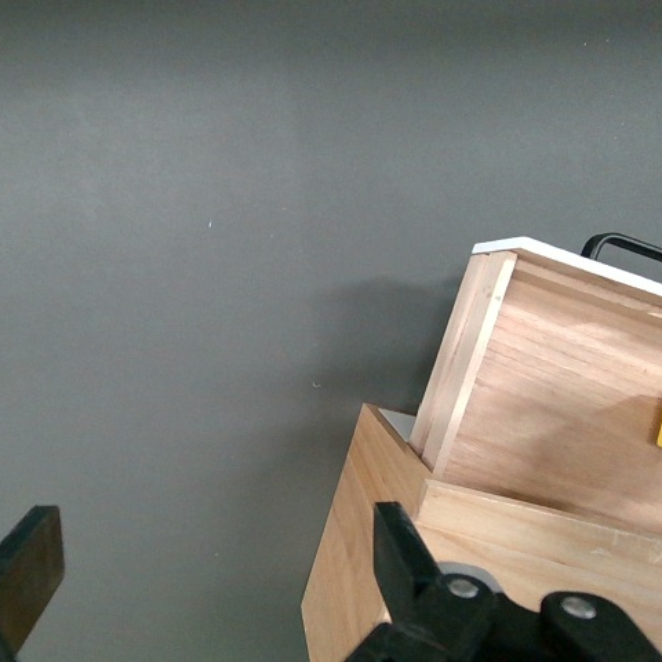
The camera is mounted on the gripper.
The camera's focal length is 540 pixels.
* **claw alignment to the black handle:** 0.280 m right, 0.114 m up
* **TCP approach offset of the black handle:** 0.263 m
